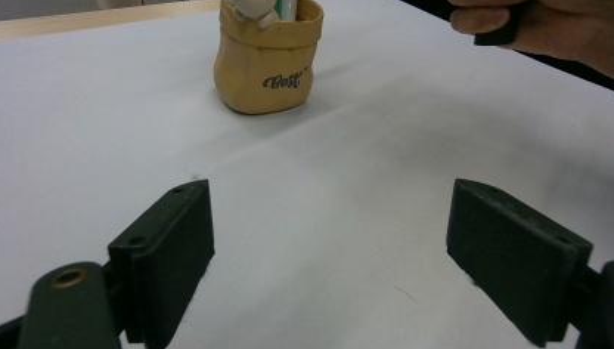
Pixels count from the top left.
closer one (the point at (458, 145), the point at (256, 317)): the point at (256, 317)
closer one (the point at (385, 17), the point at (49, 247)): the point at (49, 247)
closer one (the point at (185, 290), the point at (322, 252)): the point at (185, 290)
